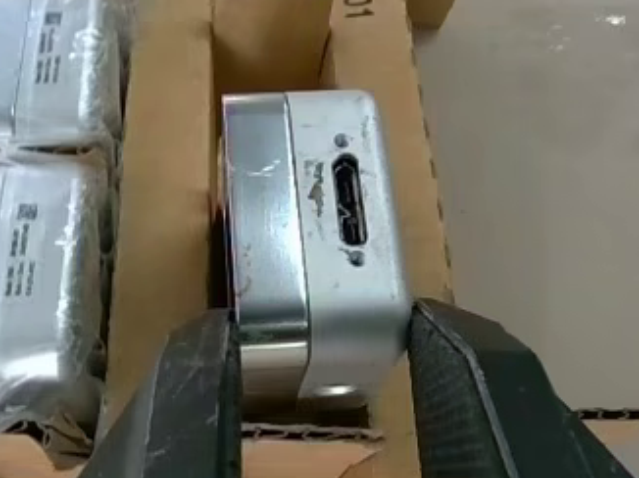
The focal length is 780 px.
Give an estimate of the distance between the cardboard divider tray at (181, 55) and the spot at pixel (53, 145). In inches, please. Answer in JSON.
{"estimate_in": 1.5}
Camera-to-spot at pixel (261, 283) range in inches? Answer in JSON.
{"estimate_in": 3.9}
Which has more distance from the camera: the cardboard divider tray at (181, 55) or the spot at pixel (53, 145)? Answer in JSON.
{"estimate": "cardboard divider tray at (181, 55)"}
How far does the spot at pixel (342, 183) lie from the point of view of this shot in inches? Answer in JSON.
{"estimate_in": 4.2}
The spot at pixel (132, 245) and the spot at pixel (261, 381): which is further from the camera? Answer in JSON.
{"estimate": "spot at pixel (132, 245)"}
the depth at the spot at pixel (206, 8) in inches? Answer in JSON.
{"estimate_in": 6.6}
